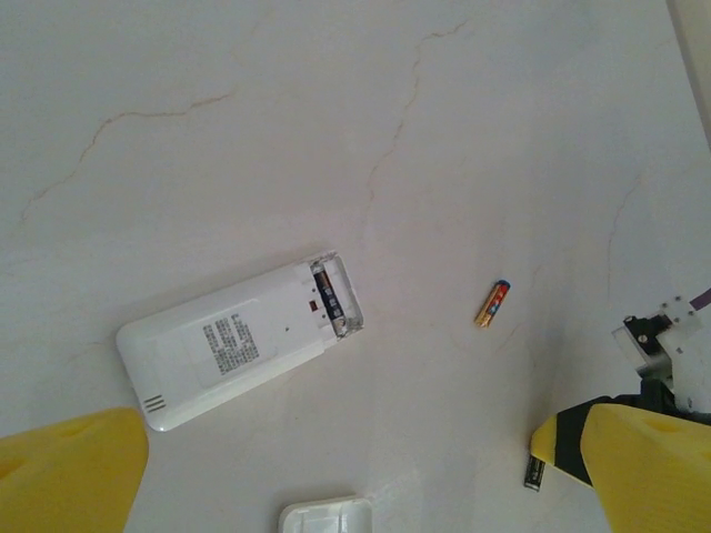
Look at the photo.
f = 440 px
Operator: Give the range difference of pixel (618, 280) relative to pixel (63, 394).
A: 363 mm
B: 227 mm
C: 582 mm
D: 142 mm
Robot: B
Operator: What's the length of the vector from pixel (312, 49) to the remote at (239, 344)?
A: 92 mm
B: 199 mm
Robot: B
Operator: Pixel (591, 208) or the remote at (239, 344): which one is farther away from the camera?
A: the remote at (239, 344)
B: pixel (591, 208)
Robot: B
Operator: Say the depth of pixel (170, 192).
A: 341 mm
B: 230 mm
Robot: B
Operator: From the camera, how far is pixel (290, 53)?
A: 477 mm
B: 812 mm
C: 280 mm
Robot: C
